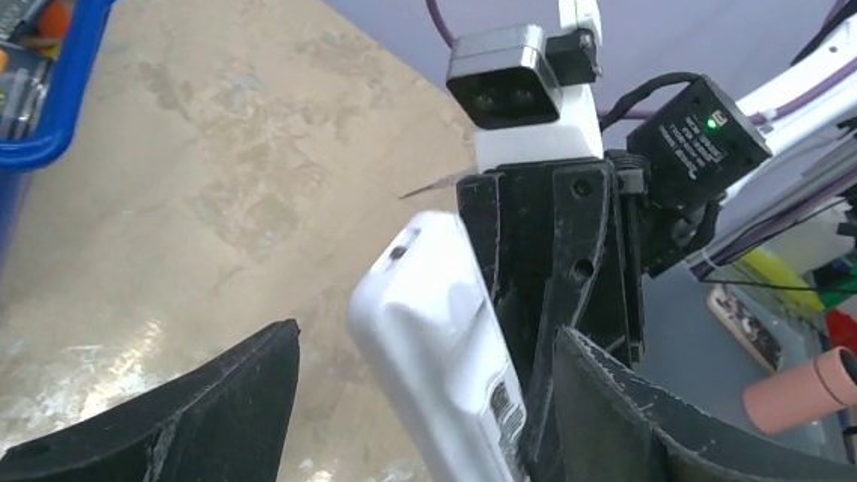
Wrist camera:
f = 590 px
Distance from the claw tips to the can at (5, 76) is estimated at 28 cm.
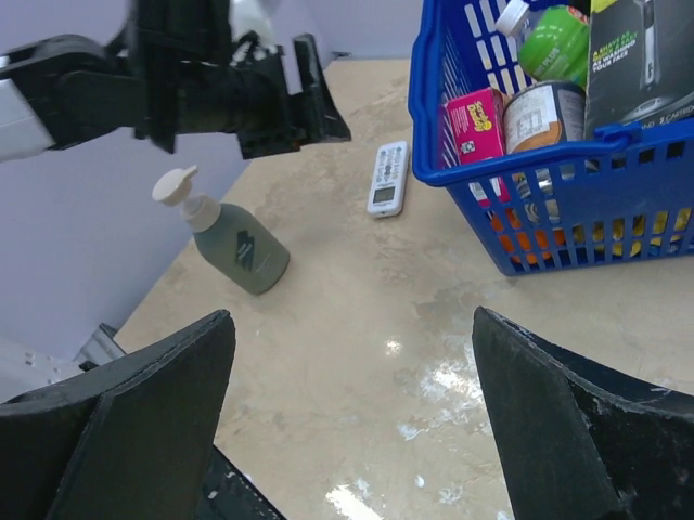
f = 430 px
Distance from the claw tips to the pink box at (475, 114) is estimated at 30 cm.
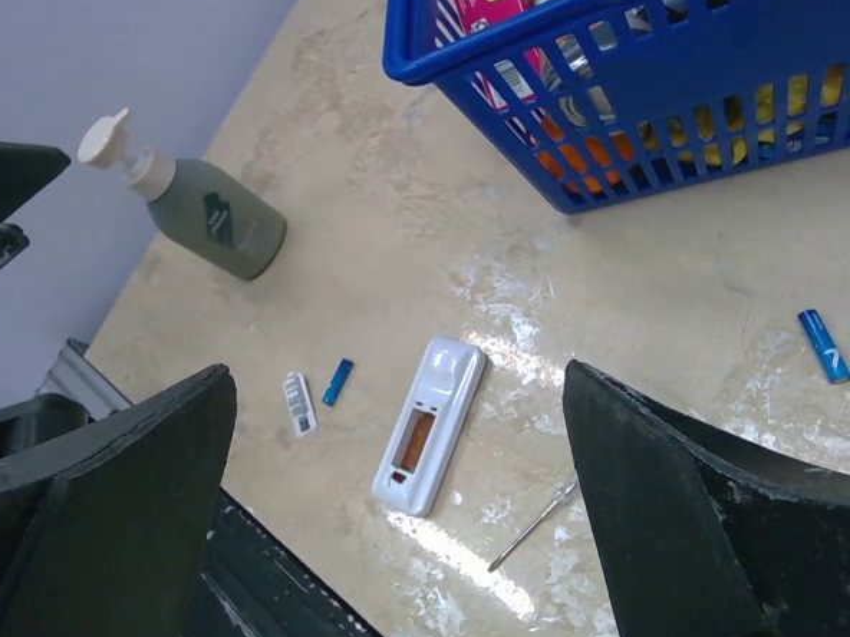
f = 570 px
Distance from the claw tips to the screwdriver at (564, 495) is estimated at 26 cm.
